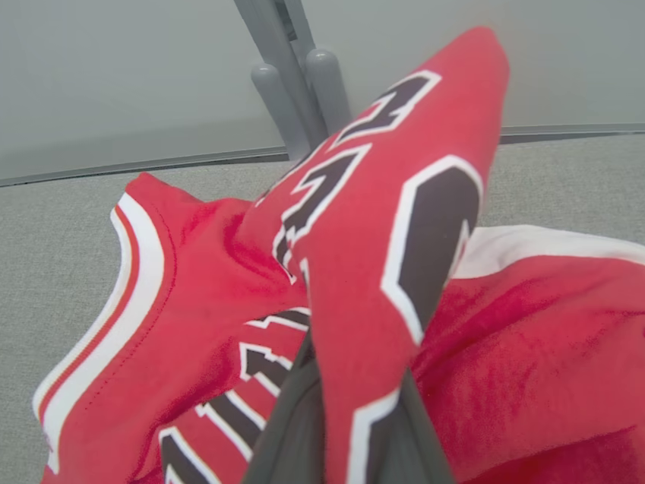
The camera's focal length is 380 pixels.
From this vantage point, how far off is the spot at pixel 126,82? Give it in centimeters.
52.7
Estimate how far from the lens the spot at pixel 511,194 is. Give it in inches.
8.9
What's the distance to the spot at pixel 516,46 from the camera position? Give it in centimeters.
42.9
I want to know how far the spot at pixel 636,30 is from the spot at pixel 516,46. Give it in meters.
0.128
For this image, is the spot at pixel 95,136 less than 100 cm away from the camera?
Yes.
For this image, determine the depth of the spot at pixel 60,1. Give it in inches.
16.3
